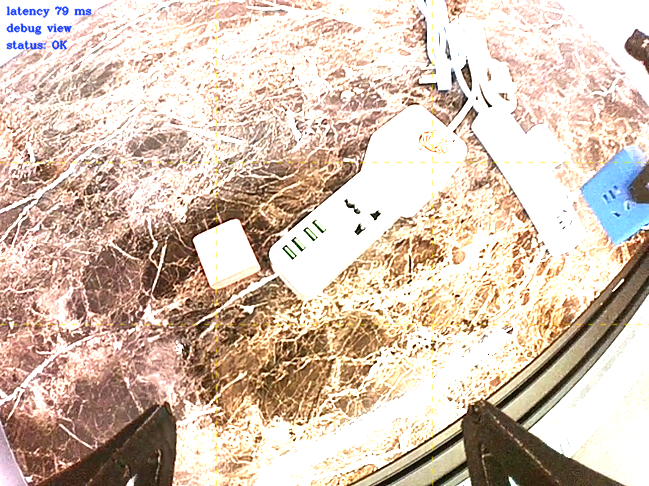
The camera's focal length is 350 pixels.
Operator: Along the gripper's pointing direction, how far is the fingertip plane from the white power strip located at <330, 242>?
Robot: About 183 millimeters.
